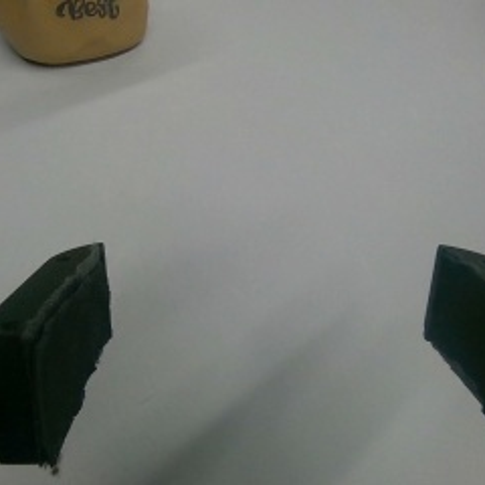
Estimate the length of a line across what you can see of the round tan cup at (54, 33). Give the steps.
Physical size ≈ 7.6 cm
Opposite edges: (1, 33), (144, 33)
Apparent size = 144 - 1 = 143 px
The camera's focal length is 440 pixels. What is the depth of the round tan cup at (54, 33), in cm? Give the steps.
Distance from the camera = focal length * physical size / apparent size = 440 * 7.6 / 143 = 23.4 cm
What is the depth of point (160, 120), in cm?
22.8
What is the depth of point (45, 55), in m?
0.232
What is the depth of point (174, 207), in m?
0.195
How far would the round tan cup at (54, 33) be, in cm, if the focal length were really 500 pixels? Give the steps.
Distance from the camera = focal length * physical size / apparent size = 500 * 7.6 / 143 = 26.6 cm
